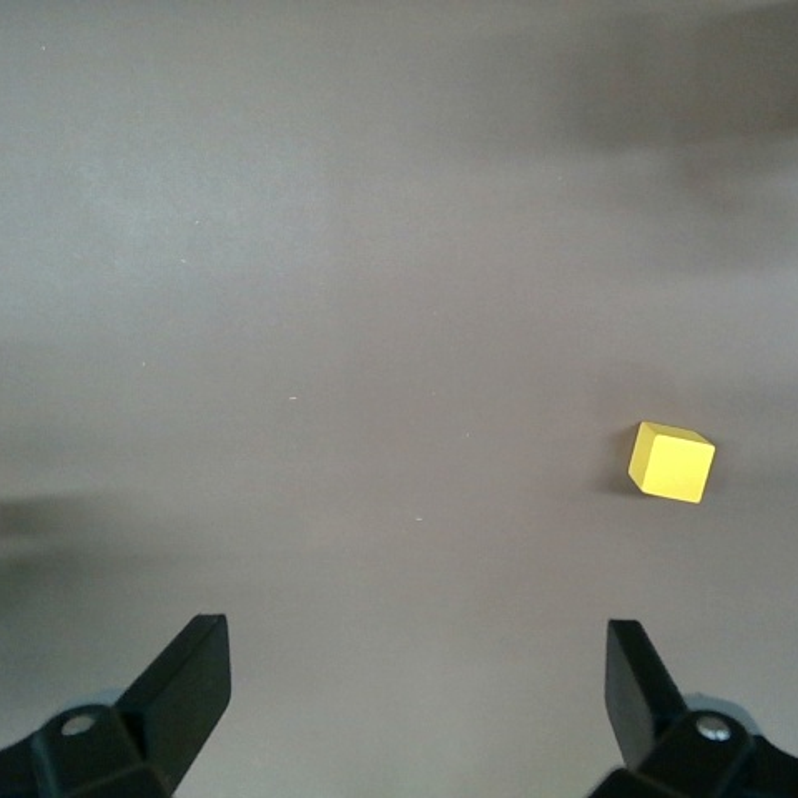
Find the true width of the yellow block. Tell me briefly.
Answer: The yellow block: about 58 mm.
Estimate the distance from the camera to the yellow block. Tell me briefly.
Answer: 511 mm.
